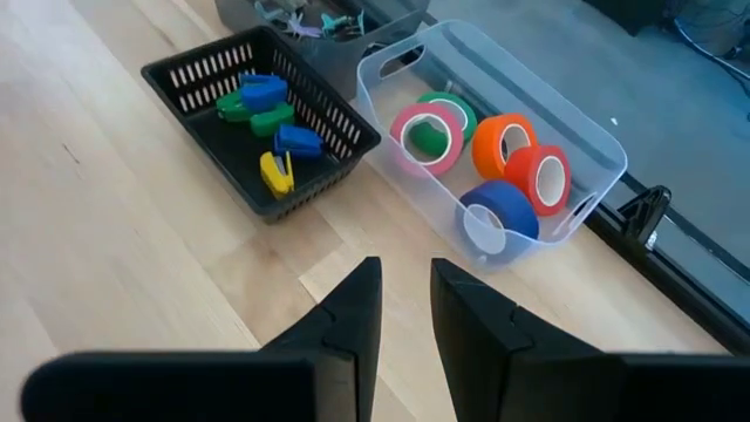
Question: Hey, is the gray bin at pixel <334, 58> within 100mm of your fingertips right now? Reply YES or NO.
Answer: NO

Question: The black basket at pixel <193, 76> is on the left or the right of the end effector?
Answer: Left.

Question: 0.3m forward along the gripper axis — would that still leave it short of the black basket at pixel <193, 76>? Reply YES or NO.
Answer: NO

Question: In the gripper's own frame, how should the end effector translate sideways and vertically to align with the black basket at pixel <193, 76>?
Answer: Left by 158mm, up by 49mm.

